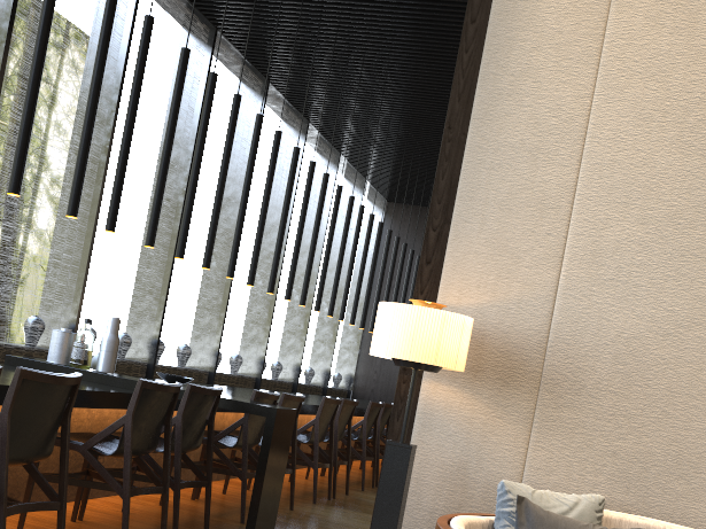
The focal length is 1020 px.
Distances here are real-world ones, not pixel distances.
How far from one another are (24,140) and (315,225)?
481cm

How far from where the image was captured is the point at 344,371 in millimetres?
16533

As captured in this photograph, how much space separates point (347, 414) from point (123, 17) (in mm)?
3633

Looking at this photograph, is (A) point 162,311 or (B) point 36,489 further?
(A) point 162,311

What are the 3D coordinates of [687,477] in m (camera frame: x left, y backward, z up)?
(-1.30, -3.92, -0.83)

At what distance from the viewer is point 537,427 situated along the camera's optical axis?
4087 millimetres

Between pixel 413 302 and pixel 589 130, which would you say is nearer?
pixel 413 302

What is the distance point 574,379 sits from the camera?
4.08 metres

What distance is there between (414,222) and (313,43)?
7.43 metres

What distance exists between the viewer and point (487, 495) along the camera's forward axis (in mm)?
4091

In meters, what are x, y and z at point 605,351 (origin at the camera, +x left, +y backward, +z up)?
(-1.01, -4.07, -0.35)

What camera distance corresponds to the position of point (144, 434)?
15.9 feet

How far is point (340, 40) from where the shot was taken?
30.5 feet

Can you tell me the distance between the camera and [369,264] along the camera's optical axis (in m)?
16.6

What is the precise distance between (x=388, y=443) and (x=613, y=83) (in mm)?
1720

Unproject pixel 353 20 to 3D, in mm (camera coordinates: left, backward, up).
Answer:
(3, -8738, 2023)

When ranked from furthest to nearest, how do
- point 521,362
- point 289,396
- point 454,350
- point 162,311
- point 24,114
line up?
point 162,311, point 289,396, point 24,114, point 521,362, point 454,350

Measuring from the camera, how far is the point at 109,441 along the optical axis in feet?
16.7

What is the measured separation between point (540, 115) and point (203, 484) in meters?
2.74

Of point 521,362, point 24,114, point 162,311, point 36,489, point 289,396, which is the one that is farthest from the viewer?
point 162,311

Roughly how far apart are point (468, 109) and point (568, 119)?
1.36ft

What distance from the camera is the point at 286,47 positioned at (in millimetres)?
9767

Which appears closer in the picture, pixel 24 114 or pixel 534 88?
pixel 534 88
